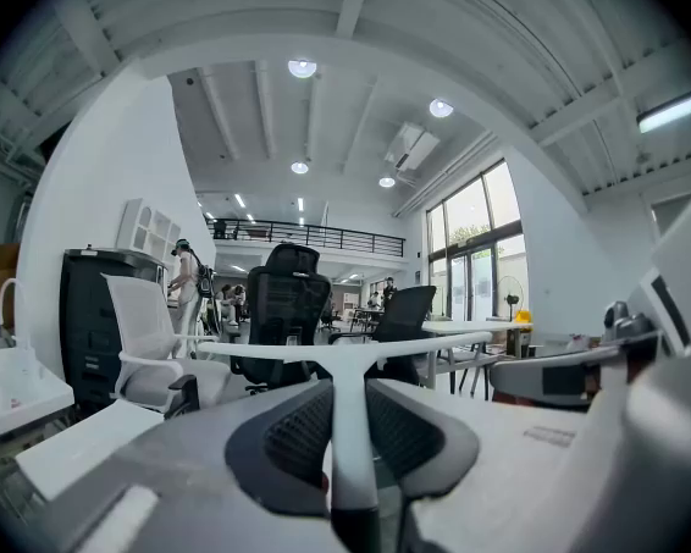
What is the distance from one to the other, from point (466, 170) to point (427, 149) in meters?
1.112

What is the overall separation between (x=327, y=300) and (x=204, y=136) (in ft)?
21.961

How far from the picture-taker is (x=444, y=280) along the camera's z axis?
4921 mm

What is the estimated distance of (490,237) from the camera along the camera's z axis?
3.587 meters

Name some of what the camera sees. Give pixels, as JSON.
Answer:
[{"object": "squeegee", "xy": [344, 352]}]

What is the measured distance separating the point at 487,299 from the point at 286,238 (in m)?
6.057

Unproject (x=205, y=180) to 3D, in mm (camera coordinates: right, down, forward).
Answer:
(-4809, -3418, 5102)

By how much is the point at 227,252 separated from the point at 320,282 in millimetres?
5830

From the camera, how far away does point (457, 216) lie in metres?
4.637

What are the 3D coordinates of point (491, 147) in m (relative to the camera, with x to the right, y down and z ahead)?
(3.176, -2.876, 2.965)

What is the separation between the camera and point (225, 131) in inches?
157.60

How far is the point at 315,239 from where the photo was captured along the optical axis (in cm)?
607.9

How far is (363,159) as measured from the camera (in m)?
5.292

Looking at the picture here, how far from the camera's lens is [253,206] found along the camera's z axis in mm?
6085

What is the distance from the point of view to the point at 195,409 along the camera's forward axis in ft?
0.977

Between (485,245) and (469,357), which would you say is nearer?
(469,357)

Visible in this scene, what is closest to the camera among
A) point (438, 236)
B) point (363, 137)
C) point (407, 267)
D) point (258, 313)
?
point (258, 313)

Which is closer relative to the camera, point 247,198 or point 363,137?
point 363,137
